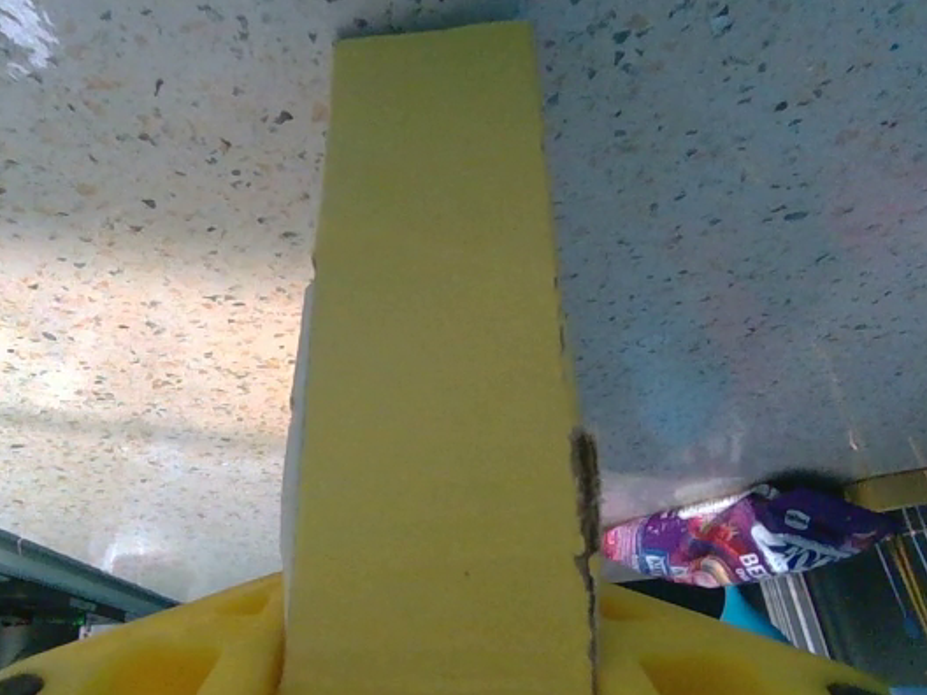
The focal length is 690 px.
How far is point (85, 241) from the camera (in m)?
0.144
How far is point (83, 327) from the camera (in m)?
0.175
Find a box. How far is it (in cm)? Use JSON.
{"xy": [431, 288], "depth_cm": 8.3}
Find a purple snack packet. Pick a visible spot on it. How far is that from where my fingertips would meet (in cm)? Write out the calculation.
Where the fingertips would meet: at (430, 608), depth ≈ 9.3 cm
Purple snack packet: at (720, 537), depth ≈ 43.7 cm
Forward = object depth − fingertip depth = 43.7 − 9.3 = 34.4 cm
Right of the fingertips ≈ 19.1 cm
Down from the fingertips ≈ 8.2 cm
Straight-line distance = √(forward² + right² + down²) = √(34.4² + 19.1² + 8.2²) = 40.2 cm
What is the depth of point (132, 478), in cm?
28.8
